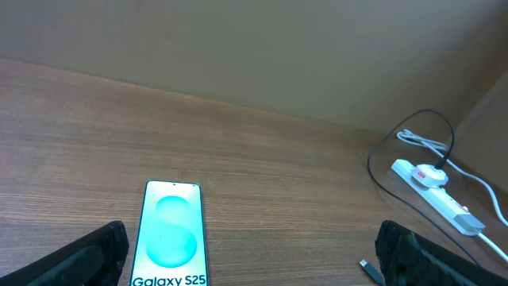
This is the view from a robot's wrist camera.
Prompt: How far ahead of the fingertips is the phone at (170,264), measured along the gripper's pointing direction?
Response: 3.9 inches

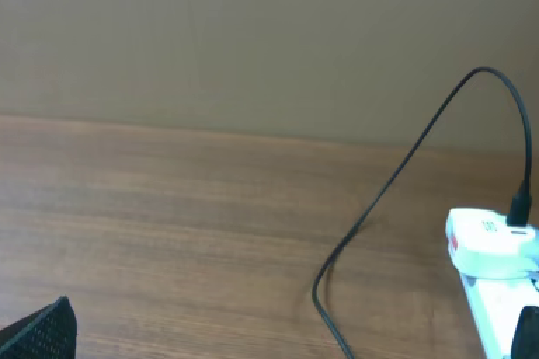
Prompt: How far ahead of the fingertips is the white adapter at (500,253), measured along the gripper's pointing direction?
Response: 8.0 inches

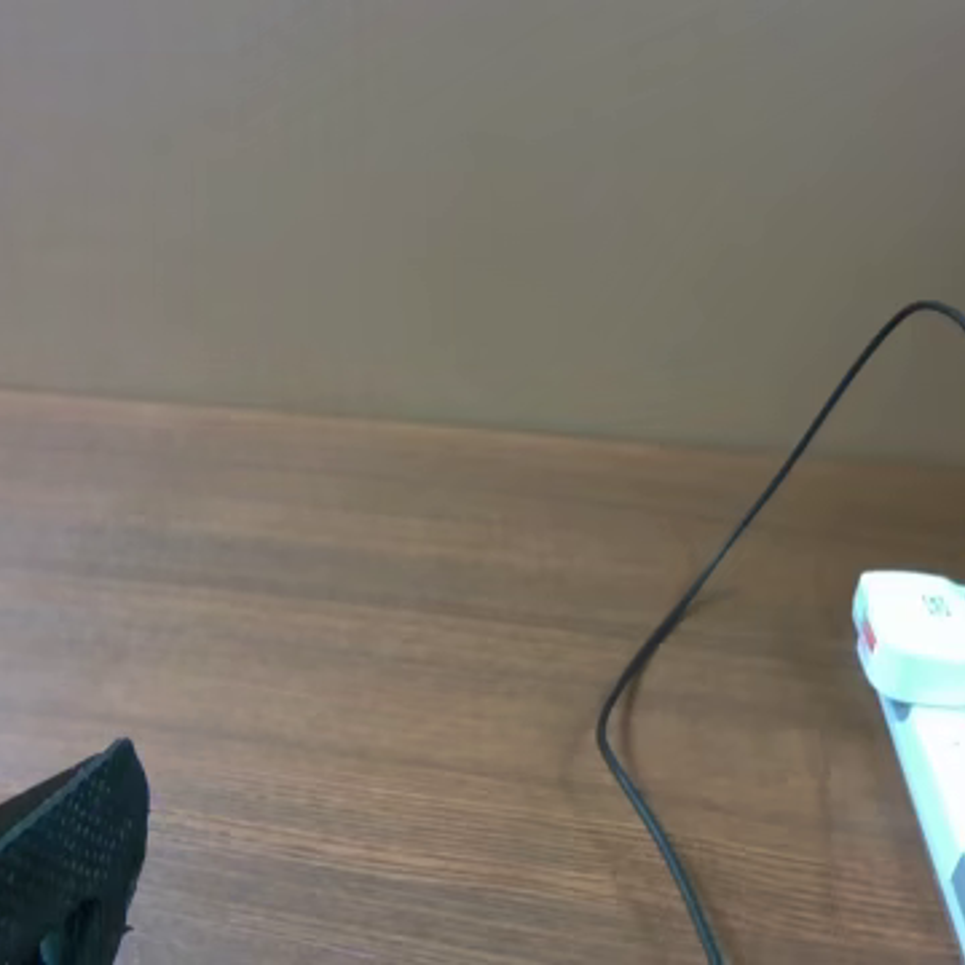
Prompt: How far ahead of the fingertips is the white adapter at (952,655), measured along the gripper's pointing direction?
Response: 8.1 inches

